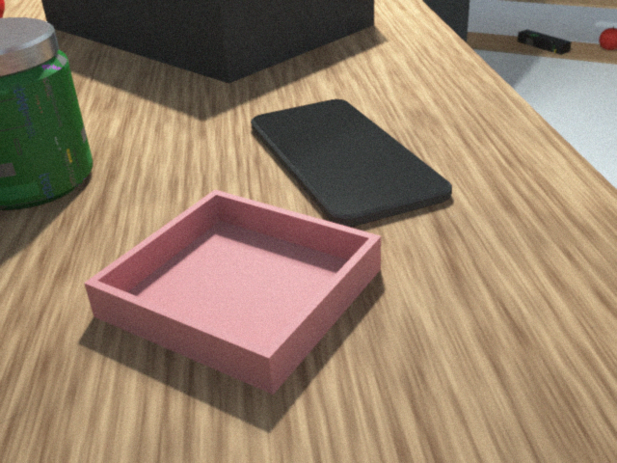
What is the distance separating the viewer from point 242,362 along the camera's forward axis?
27.9 cm

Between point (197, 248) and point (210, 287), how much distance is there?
0.122 ft

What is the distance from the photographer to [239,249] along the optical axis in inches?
14.29

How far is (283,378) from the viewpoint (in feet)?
0.93

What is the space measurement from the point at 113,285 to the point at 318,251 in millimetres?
105

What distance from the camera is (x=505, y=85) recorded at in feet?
1.79

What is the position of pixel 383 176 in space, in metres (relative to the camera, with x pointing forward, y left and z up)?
(0.412, -0.045, 0.033)

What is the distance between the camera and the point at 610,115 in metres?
1.98

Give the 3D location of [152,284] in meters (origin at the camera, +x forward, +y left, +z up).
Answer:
(0.341, 0.078, -0.026)

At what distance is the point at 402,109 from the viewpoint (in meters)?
0.52

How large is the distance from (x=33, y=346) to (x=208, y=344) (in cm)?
8.7

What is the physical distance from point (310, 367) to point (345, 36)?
0.46m

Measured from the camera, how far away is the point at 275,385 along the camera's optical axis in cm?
27.8

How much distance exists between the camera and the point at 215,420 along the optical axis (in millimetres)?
269

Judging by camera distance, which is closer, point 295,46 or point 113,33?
point 295,46

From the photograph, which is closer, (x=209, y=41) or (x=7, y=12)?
(x=209, y=41)

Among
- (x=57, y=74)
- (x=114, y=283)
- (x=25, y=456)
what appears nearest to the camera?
(x=25, y=456)

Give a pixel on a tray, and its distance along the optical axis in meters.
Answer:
(237, 285), 0.336 meters
